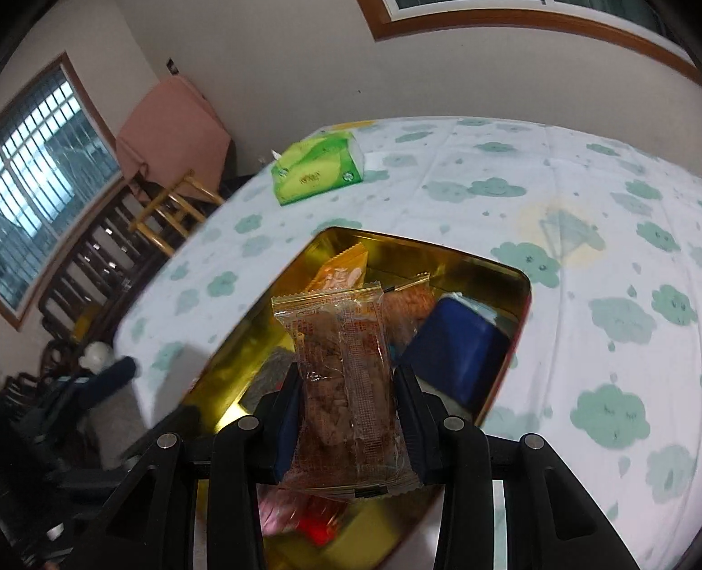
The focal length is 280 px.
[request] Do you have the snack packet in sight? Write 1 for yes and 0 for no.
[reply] 1
